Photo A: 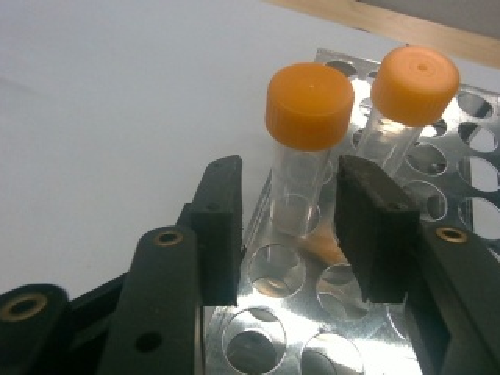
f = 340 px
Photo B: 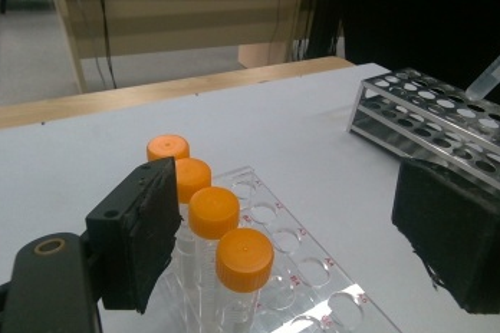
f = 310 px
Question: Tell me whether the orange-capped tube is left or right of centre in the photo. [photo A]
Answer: right

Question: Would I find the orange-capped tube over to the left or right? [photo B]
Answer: left

